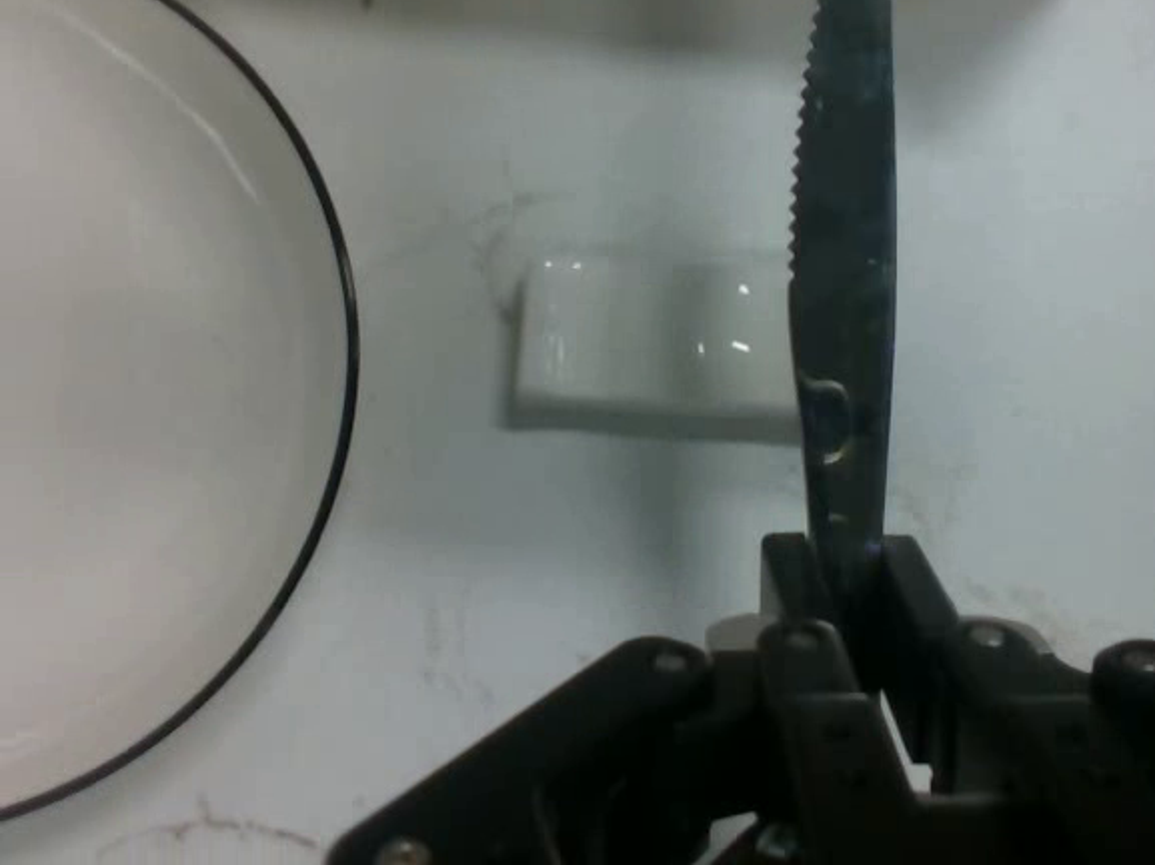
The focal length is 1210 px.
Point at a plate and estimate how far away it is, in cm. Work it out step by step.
Pixel: (181, 299)
Edge pixels: (179, 5), (179, 721)
Apparent span = 721 - 5 = 716 px
Physical span ≈ 14.2 cm
Distance = focal length * physical span / apparent span = 1210 * 14.2 / 716 = 24.0 cm
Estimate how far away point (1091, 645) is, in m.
0.254
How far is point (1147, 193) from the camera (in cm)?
27.0
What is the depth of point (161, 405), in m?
0.258
